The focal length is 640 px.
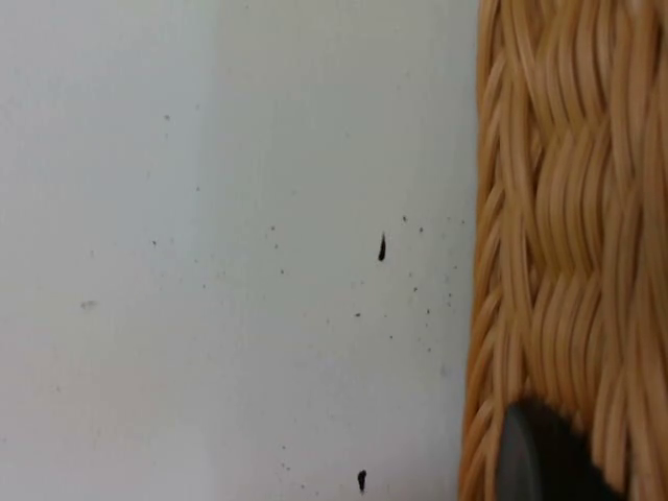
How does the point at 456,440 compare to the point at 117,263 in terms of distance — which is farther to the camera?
the point at 456,440

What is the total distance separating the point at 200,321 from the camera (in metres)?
0.138

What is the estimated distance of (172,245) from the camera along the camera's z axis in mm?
135

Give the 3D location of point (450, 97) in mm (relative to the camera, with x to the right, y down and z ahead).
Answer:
(29, -42, 163)

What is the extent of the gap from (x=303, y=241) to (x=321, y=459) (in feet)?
0.173

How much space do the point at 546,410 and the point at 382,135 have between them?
7.7cm

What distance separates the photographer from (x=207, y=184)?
0.138 meters

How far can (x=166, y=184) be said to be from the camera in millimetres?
134

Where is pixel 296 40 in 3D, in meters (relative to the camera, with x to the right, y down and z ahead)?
(-0.009, -0.051, 0.147)

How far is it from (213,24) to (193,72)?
0.037 feet

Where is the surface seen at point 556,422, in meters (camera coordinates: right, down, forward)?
(0.035, 0.026, 0.104)

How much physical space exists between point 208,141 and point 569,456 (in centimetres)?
9.3

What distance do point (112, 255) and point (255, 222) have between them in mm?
31

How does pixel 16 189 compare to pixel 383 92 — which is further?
pixel 383 92

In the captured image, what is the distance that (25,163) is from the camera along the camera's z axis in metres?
0.122

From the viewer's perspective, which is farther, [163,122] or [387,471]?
[387,471]

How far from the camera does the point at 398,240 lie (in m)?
0.159

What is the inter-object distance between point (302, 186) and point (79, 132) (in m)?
0.048

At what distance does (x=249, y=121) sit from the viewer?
0.142 meters

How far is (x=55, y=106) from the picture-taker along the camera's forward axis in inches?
4.86

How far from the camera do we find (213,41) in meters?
0.137
